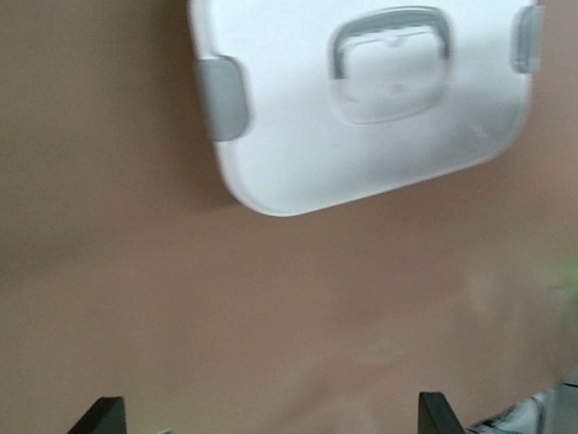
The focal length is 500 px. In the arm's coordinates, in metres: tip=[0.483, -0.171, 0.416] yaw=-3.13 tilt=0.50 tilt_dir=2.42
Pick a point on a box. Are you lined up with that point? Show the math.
Box: at (315, 147)
Going straight down, the gripper lands at: (144, 128)
Gap right in the picture ≈ 0.134 m
Gap up in the picture ≈ 0.000 m
Picture right, in the arm's axes = (cos(yaw), sin(yaw)) = (cos(-3.13), sin(-3.13)) = (-1.000, -0.012)
Picture up, in the arm's axes = (-sin(yaw), cos(yaw)) = (0.012, -1.000)
Move = gap right × picture right + gap up × picture up = 0.134 × (-1.000, -0.012) + 0.000 × (0.012, -1.000) = (-0.134, -0.002) m
Goal = tip + move = (0.483, -0.171) + (-0.134, -0.002) = (0.349, -0.173) m
Distance to move = √((-0.134)² + (-0.002)²) = 0.134 m
Lined up (within 0.02 m)? 0.134 ≥ 0.02, so no
